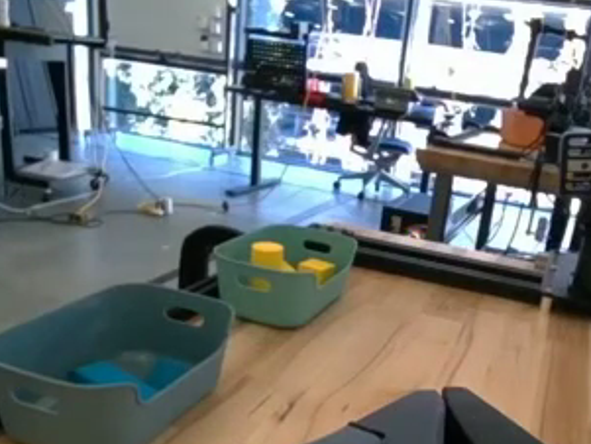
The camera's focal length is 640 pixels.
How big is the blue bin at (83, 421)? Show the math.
True size: about 15.7 cm
Edges: (2, 419), (230, 328)
Size in pixels = sqrt((230 - 2)^2 + (419 - 328)^2) = 245 px
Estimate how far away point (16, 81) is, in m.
3.841
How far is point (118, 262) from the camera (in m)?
3.134
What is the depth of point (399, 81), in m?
4.404
